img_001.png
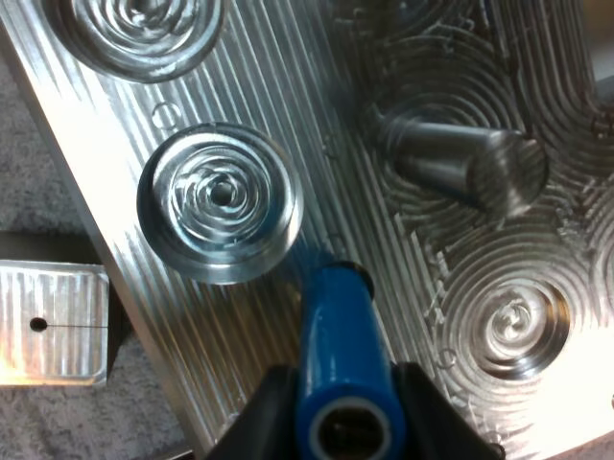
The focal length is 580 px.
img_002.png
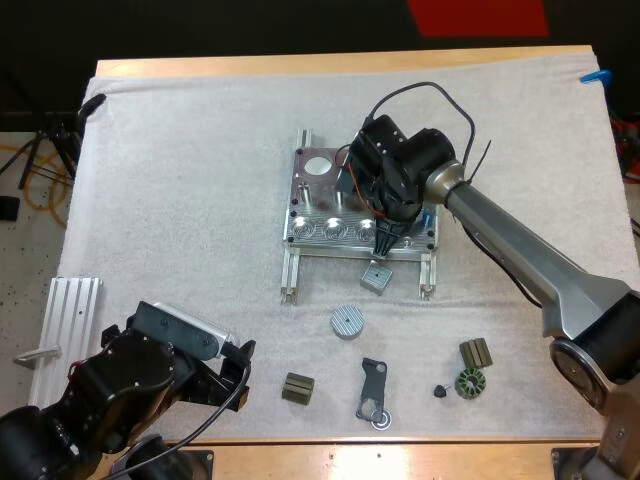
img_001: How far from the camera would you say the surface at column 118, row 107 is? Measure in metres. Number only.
0.136
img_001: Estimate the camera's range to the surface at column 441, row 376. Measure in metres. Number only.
0.168
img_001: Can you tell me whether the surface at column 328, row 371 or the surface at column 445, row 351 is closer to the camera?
surface at column 328, row 371
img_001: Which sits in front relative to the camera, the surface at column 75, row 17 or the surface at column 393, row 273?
surface at column 75, row 17
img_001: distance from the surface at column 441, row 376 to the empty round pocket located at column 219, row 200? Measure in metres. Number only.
0.081
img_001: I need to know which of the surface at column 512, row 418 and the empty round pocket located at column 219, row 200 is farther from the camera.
surface at column 512, row 418
